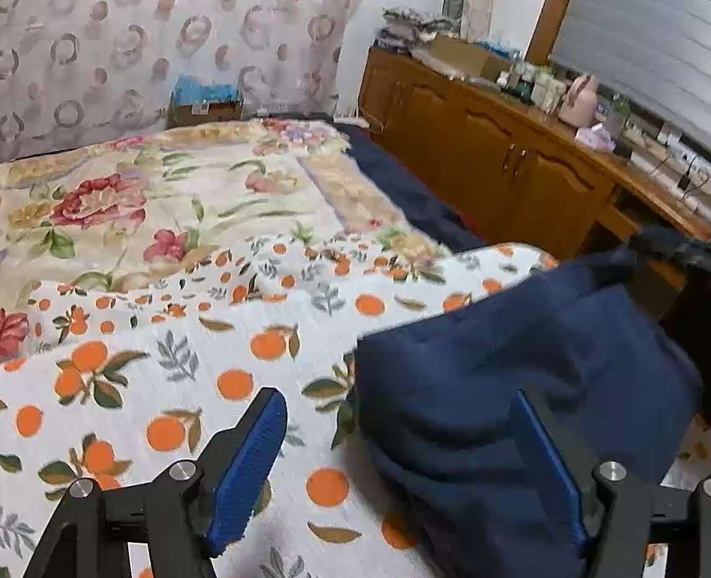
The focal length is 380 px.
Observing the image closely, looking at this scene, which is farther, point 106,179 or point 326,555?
point 106,179

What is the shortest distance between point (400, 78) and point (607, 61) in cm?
100.1

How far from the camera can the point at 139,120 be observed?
4.867 ft

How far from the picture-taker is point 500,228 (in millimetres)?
1405

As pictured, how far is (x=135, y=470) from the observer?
0.507ft

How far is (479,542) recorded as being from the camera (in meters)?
0.12

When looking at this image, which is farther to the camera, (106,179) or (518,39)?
(518,39)

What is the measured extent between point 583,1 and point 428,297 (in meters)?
1.84

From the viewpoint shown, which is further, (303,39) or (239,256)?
(303,39)

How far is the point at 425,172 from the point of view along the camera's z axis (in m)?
1.71

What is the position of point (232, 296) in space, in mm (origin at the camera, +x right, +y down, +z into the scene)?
(-183, 10, 549)

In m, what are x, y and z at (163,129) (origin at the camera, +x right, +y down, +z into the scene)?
(-0.950, -0.772, 1.578)

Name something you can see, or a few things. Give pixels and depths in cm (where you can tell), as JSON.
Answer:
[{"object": "dark blue fleece garment", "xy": [474, 399]}, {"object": "orange-print sheet", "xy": [171, 379], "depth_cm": 19.7}]

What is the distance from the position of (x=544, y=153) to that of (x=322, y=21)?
1263mm

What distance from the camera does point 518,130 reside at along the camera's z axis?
3.998 ft

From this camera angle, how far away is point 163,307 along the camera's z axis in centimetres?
52.5

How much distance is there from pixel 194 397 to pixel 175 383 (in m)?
0.01

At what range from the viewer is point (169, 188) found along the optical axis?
0.82 metres
